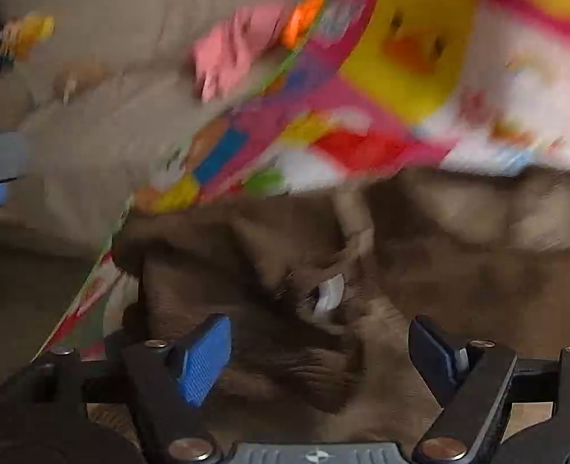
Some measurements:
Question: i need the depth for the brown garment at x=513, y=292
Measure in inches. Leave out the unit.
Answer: 7

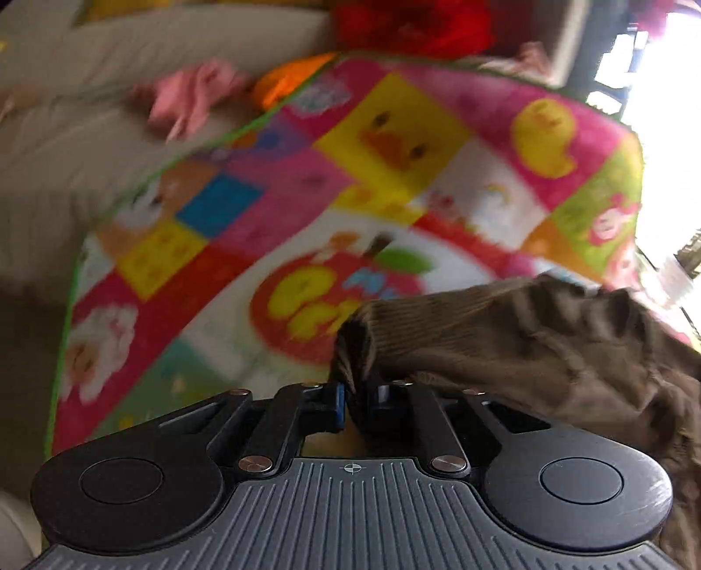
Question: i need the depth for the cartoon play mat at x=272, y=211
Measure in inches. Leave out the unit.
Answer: 14

